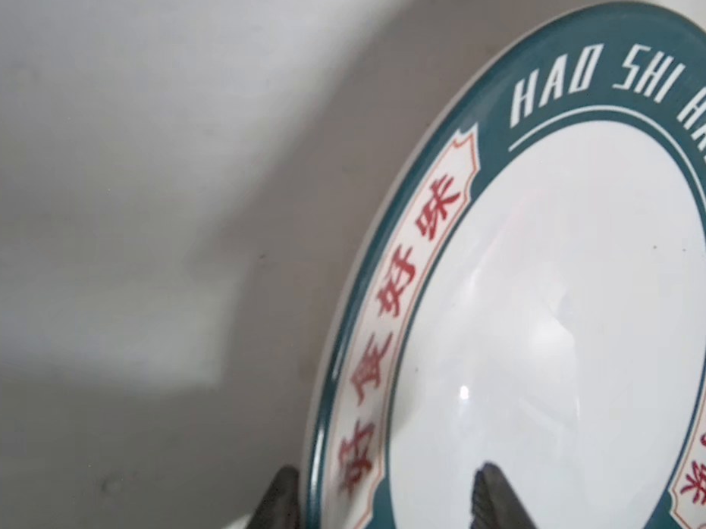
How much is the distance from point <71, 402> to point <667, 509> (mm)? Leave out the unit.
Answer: 176
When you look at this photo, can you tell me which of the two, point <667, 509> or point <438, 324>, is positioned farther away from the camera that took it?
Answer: point <667, 509>
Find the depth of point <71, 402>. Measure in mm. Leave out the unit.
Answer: 85
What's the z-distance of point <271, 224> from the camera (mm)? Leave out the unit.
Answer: 92
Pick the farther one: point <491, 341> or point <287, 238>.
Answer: point <491, 341>
